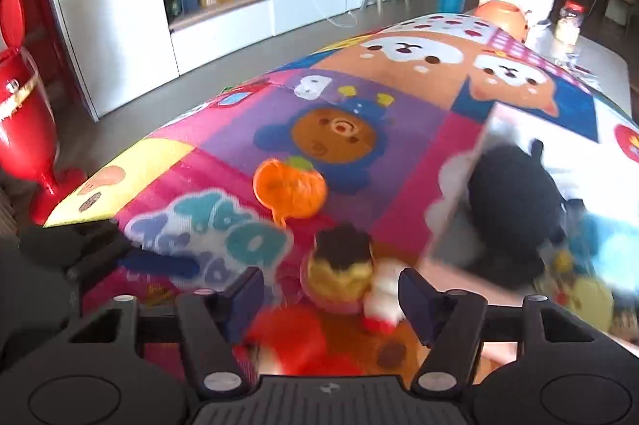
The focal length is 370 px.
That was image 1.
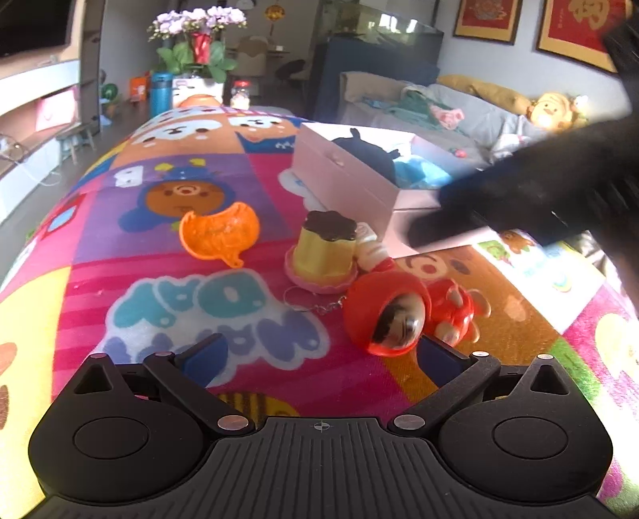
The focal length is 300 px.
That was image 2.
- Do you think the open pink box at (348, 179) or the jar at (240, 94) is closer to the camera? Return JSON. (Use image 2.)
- {"estimate": "open pink box"}
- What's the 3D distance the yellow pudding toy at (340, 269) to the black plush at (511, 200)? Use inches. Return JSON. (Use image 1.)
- {"estimate_in": 5.1}
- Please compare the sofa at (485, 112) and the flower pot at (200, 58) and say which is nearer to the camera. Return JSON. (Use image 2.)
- {"estimate": "flower pot"}
